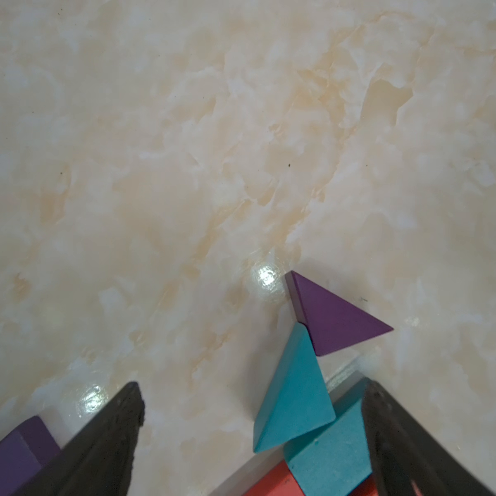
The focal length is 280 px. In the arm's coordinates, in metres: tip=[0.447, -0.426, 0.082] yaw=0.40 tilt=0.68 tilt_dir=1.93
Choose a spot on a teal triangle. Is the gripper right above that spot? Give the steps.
Teal triangle: at (295, 410)
Spot straight below the gripper: (250, 360)
Gap right in the picture ~ 0.019 m
Gap up in the picture ~ -0.016 m
Picture right, in the arm's axes = (cos(yaw), sin(yaw)) = (cos(0.40), sin(0.40)) = (0.921, 0.389)
Picture up, in the arm's axes = (-sin(yaw), cos(yaw)) = (-0.389, 0.921)
Move = gap right * picture right + gap up * picture up = 0.019 * (0.921, 0.389) + (-0.016) * (-0.389, 0.921) = (0.024, -0.007) m
Target = tip + move = (0.447, -0.426) + (0.024, -0.007) = (0.471, -0.433) m
Distance to move = sqrt(0.024**2 + (-0.007)**2) = 0.025 m
Lined up (within 0.02 m)? 0.025 >= 0.02, so no
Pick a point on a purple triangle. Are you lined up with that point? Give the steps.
Purple triangle: at (342, 326)
Spot straight below the gripper: (250, 360)
Gap right in the picture ~ 0.044 m
Gap up in the picture ~ 0.020 m
Picture right, in the arm's axes = (cos(yaw), sin(yaw)) = (cos(0.40), sin(0.40)) = (0.921, 0.389)
Picture up, in the arm's axes = (-sin(yaw), cos(yaw)) = (-0.389, 0.921)
Move = gap right * picture right + gap up * picture up = 0.044 * (0.921, 0.389) + 0.020 * (-0.389, 0.921) = (0.033, 0.036) m
Target = tip + move = (0.447, -0.426) + (0.033, 0.036) = (0.480, -0.390) m
Distance to move = sqrt(0.033**2 + 0.036**2) = 0.049 m
Lined up (within 0.02 m)? 0.049 >= 0.02, so no
